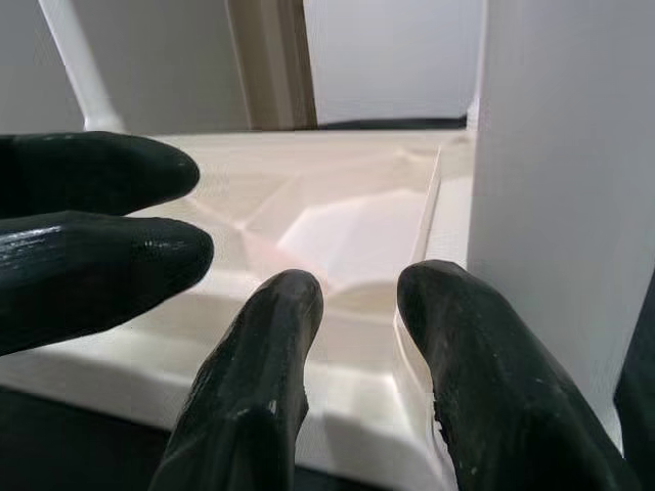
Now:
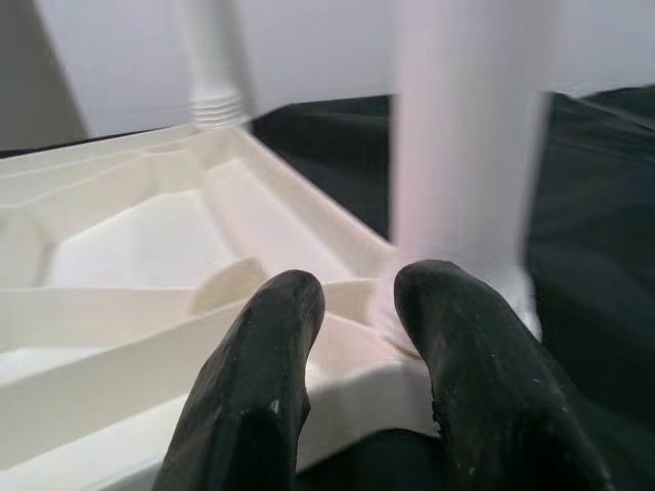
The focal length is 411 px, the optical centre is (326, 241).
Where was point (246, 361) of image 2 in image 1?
on the gripper
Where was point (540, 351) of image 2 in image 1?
on the gripper
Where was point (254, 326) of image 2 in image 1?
on the gripper
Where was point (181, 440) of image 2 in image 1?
on the gripper
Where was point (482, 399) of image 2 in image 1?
on the gripper
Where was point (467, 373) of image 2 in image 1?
on the gripper
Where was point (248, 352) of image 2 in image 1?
on the gripper
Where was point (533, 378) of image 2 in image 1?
on the gripper
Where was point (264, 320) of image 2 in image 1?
on the gripper
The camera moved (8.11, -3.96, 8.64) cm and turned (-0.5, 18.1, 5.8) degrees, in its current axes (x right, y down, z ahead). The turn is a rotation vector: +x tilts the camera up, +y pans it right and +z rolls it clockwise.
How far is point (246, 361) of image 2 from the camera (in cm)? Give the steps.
In image 1: it moves with the camera, so can't triangulate
Estimated depth ≈ 6.3 cm
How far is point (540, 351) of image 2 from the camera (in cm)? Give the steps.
In image 1: it moves with the camera, so can't triangulate
Estimated depth ≈ 6.3 cm
